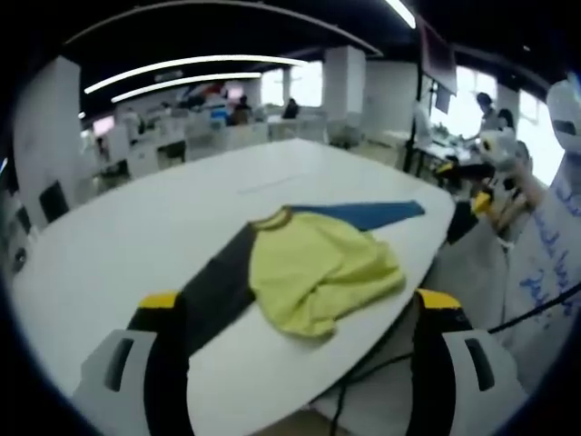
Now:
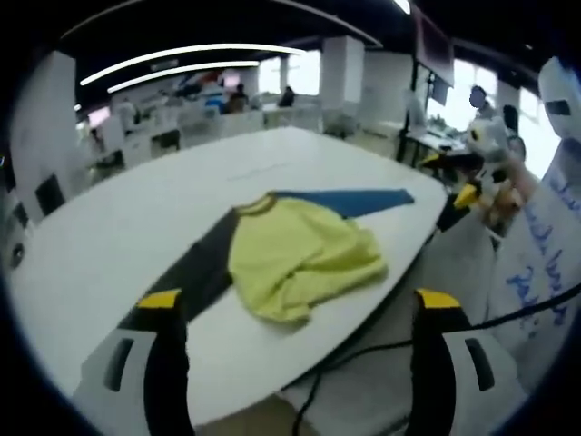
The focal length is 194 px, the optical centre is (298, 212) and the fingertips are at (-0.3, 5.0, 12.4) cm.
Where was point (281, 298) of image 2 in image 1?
[308, 313]
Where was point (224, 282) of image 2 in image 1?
[247, 298]
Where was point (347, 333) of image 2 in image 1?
[370, 345]
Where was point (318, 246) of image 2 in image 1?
[338, 260]
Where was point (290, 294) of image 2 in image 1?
[315, 309]
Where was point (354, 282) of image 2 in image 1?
[375, 295]
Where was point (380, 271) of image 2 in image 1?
[399, 282]
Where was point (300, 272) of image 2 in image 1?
[322, 286]
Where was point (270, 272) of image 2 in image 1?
[292, 287]
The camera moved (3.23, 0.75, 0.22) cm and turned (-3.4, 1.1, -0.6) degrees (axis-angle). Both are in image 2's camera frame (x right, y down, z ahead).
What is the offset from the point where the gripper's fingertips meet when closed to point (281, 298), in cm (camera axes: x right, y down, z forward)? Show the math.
Same point in image 1: (308, 313)
Lens distortion: too large to triangulate
Depth by eye ≈ 27.4 cm
Right of the camera ≈ -2.6 cm
Down from the camera ≈ 13.1 cm
Offset = (right, down, depth) - fingertips = (-2.6, 13.1, 27.4) - (-0.3, 5.0, 12.4) = (-2.3, 8.1, 15.0) cm
If I closed now, would that point be between the fingertips? no
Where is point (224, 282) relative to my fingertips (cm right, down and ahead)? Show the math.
Same point in image 1: (247, 298)
Lens distortion: too large to triangulate
Depth by eye ≈ 30.9 cm
Right of the camera ≈ -13.0 cm
Down from the camera ≈ 12.2 cm
Offset = (right, down, depth) - fingertips = (-13.0, 12.2, 30.9) - (-0.3, 5.0, 12.4) = (-12.7, 7.2, 18.5) cm
If I closed now, would that point be between the fingertips? no
